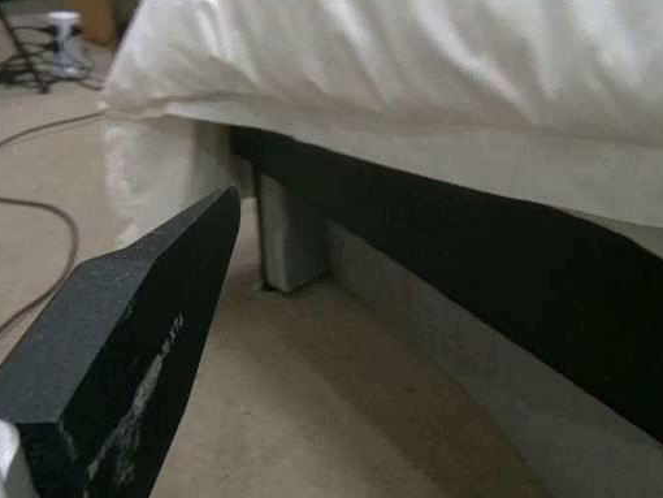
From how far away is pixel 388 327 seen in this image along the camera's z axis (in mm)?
1024

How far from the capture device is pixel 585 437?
0.62 metres

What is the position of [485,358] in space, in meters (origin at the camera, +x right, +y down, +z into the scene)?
(0.196, 0.104, 0.791)

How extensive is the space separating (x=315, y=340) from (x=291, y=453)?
7.93 inches

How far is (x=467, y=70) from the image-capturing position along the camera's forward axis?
1.072 feet

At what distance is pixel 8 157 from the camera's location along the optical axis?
172.6cm

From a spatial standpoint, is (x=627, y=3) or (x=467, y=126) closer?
(x=627, y=3)

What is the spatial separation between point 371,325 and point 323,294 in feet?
0.39

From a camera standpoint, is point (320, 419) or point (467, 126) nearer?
point (467, 126)

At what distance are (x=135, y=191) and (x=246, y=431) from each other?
0.36m

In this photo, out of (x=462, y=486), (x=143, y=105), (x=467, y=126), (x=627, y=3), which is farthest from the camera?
(x=143, y=105)

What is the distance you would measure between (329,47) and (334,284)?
0.71 m

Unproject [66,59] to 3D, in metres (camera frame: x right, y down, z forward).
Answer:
(-0.875, -0.487, 2.283)

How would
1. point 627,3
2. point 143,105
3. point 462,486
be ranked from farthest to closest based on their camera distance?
point 143,105 → point 462,486 → point 627,3

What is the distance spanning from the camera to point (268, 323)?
1.06 meters

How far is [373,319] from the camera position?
104.7 centimetres

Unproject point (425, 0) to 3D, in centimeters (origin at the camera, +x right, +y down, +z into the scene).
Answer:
(5.3, -10.5, 34.6)

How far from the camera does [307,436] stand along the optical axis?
86.0 cm

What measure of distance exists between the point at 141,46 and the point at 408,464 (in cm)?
57.5

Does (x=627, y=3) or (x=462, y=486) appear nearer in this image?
(x=627, y=3)

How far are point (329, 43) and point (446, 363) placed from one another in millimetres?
531

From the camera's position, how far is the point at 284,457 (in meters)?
0.84

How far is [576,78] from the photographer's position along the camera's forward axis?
0.27 meters
